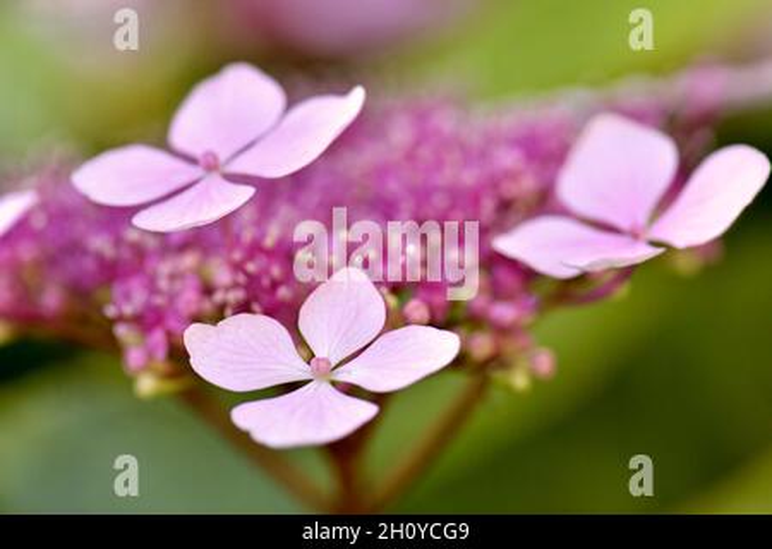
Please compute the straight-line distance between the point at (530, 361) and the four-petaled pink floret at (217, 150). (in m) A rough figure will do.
Around 0.04 m
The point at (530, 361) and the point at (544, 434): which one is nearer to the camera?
The point at (530, 361)
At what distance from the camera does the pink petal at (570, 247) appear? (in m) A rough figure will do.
Around 0.18 m
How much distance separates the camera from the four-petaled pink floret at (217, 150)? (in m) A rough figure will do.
Around 0.18 m
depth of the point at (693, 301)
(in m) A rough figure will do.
Around 0.24 m
